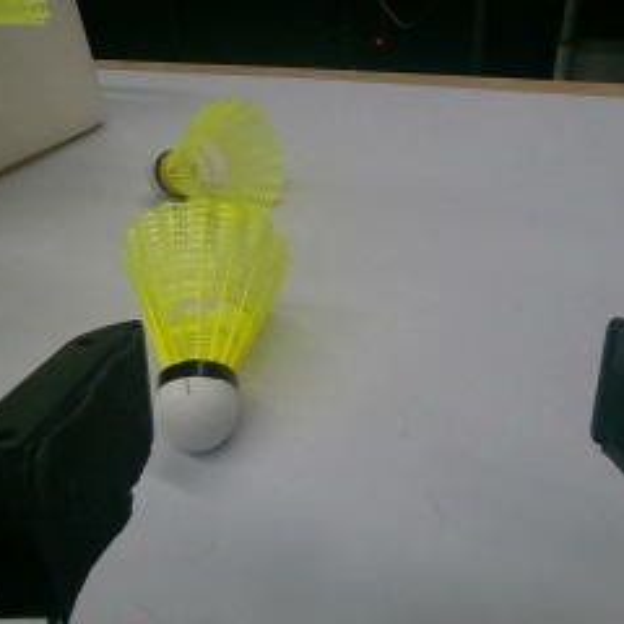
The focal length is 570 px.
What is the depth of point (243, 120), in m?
0.30
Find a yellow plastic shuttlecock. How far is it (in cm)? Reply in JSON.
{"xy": [209, 261], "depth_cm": 19.7}
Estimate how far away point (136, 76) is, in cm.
59.1
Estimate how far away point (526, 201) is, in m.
0.30
